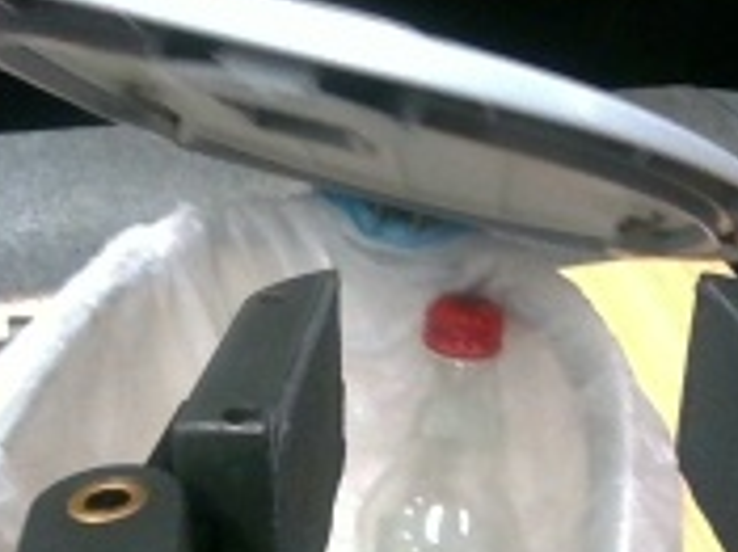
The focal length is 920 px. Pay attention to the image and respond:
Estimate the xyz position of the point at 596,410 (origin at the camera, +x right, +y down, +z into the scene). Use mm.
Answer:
(72, 43, 284)

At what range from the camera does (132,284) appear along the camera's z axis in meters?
0.307

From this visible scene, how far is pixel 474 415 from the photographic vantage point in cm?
32.8

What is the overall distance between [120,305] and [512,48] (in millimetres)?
1264

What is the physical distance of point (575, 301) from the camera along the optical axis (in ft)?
0.983

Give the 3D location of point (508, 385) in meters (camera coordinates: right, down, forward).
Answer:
(0.049, 0.039, 0.319)

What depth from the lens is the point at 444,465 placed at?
33.1 cm

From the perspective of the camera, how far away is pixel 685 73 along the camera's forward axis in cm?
158.3

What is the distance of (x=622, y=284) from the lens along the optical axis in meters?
0.670

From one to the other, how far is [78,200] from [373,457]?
53.06 inches

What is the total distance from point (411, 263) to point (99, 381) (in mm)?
110

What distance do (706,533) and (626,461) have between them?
309mm

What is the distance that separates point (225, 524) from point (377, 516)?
0.271 meters

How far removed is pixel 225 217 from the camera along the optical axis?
31.6 centimetres

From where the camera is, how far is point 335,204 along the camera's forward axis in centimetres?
30.9

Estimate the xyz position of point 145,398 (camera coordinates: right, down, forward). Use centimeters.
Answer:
(-7.8, 4.3, 32.5)

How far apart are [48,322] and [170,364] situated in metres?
0.048

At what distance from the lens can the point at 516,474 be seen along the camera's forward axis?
33.4 cm
